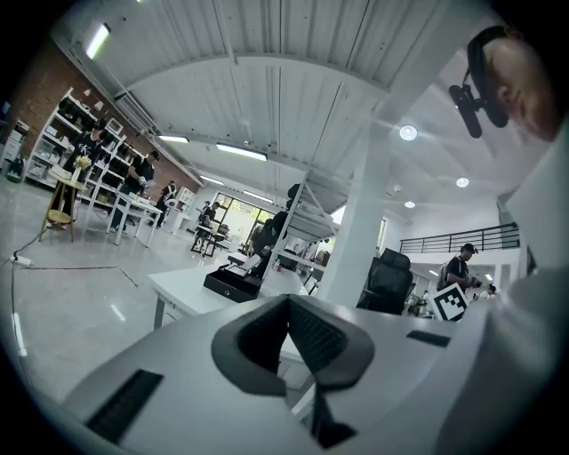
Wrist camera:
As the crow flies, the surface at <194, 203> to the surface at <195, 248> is 193.5 cm.
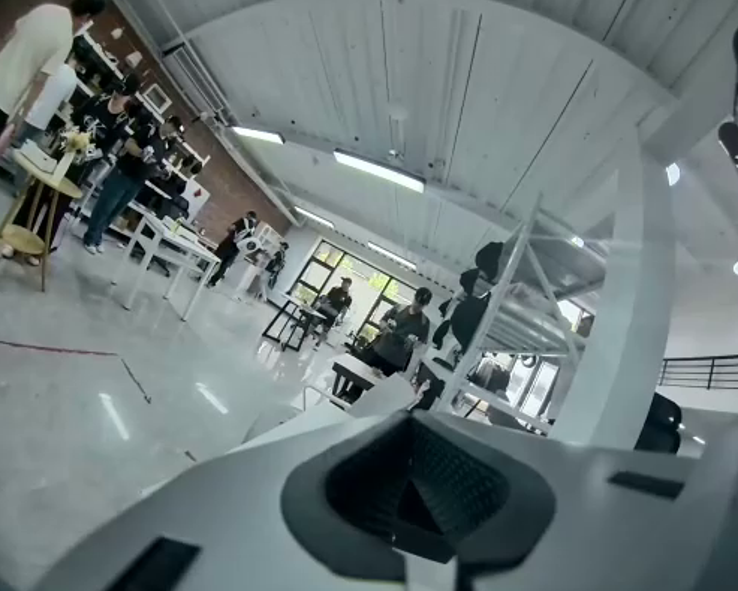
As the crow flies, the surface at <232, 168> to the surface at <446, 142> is 447.2 cm.
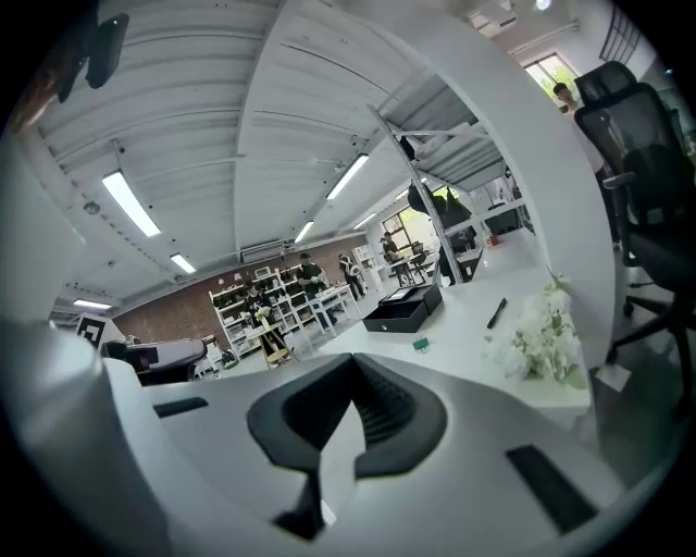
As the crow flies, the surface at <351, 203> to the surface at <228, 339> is 507.1 cm.
